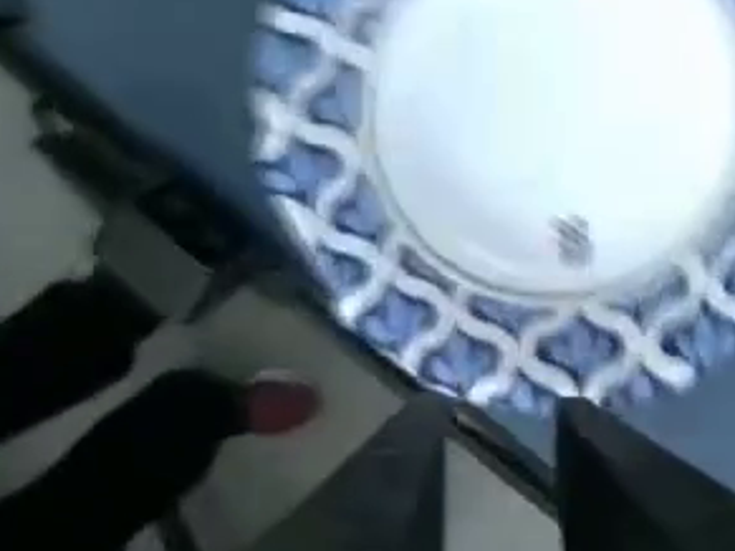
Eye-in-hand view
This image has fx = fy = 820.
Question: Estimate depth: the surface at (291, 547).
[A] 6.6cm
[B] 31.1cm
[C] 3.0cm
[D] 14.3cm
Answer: [A] 6.6cm

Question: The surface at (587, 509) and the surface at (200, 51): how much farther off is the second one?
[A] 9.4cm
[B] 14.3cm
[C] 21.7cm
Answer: [C] 21.7cm

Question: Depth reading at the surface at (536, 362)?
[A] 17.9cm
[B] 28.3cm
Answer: [B] 28.3cm

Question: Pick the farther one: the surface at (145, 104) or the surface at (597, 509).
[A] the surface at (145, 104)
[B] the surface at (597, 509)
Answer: [A] the surface at (145, 104)

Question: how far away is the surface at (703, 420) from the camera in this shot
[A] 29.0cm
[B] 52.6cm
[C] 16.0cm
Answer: [A] 29.0cm

